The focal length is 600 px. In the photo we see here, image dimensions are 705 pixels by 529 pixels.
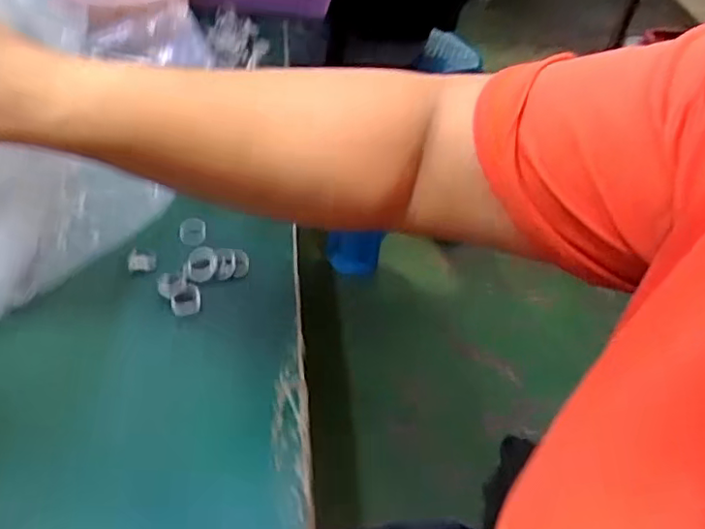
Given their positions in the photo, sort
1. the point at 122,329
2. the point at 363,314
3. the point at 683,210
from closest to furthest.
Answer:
the point at 683,210 < the point at 122,329 < the point at 363,314

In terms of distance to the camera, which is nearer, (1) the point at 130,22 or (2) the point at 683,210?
(2) the point at 683,210

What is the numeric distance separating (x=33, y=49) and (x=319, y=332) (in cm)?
55.3

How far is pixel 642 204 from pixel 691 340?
0.06 metres

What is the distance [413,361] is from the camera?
800mm

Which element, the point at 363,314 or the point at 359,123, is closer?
the point at 359,123

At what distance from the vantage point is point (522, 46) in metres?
2.08

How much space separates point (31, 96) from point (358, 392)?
0.61 metres

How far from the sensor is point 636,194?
236 millimetres

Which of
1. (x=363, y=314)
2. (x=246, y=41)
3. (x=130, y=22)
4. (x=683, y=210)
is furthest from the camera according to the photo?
(x=363, y=314)

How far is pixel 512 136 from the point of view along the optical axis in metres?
0.26

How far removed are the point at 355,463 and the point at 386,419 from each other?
70 millimetres

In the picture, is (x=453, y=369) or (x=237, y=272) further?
(x=453, y=369)

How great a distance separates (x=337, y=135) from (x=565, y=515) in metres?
0.19

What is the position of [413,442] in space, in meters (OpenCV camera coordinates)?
(0.080, 0.235, 0.794)

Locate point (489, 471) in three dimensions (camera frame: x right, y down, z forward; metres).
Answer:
(0.181, 0.274, 0.800)

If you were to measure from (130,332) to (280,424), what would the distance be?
0.444ft

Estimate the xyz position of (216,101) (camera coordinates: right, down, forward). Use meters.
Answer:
(-0.063, -0.075, 0.273)

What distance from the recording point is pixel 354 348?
0.78m

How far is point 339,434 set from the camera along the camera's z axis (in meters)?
0.77

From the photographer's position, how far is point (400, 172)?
30.8cm

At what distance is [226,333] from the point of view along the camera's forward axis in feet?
1.50

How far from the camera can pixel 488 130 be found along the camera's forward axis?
26.4 centimetres
